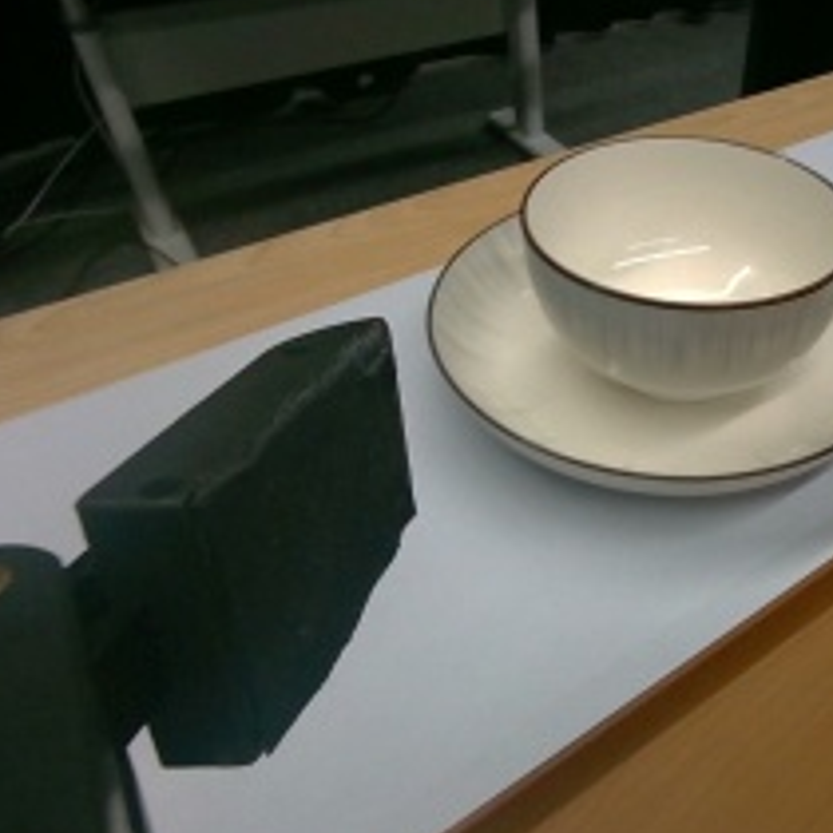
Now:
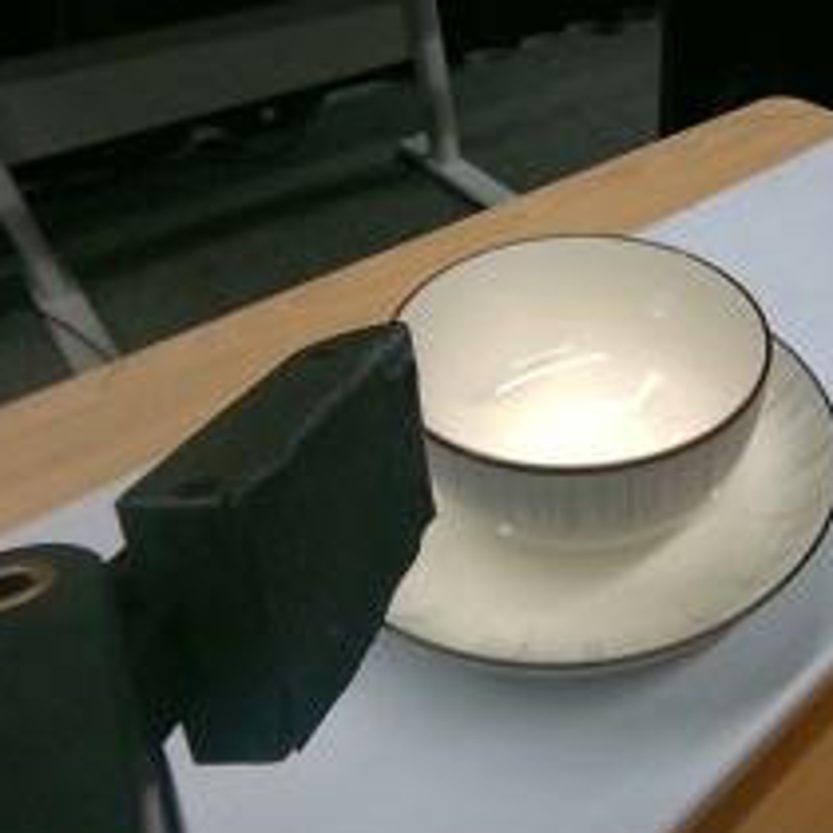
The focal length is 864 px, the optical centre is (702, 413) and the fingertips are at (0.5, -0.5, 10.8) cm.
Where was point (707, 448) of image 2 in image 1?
[795, 309]
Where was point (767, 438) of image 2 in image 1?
out of view
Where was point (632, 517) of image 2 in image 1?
[728, 367]
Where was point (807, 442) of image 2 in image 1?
out of view
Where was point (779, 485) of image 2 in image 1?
out of view
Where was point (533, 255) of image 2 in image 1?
[650, 152]
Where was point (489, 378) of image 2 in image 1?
[602, 258]
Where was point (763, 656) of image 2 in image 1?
[830, 508]
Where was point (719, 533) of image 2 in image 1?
[795, 407]
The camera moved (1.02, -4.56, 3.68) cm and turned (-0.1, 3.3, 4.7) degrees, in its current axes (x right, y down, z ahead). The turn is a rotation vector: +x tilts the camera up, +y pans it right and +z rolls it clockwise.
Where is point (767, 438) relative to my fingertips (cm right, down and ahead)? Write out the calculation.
In image 1: out of view, so can't triangulate
Depth by eye ≈ 31.7 cm
Right of the camera = (x − centre x) × depth ÷ focal length = (767 − 702) × 31.7 ÷ 864 = 2.4 cm
Down from the camera = (y − centre y) × depth ÷ focal length = (438 − 413) × 31.7 ÷ 864 = 0.9 cm
From the fingertips = (right, down, depth) − fingertips = (2.4, 0.9, 31.7) − (0.5, -0.5, 10.8) = (1.9, 1.4, 20.9) cm
Is that point where the fingertips would close? no
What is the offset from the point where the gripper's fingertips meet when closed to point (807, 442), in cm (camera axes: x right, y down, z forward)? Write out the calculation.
In image 1: out of view, so can't triangulate
Depth by eye ≈ 30.4 cm
Right of the camera = (x − centre x) × depth ÷ focal length = (807 − 702) × 30.4 ÷ 864 = 3.7 cm
Down from the camera = (y − centre y) × depth ÷ focal length = (442 − 413) × 30.4 ÷ 864 = 1.0 cm
From the fingertips = (right, down, depth) − fingertips = (3.7, 1.0, 30.4) − (0.5, -0.5, 10.8) = (3.2, 1.5, 19.6) cm
Is that point where the fingertips would close? no
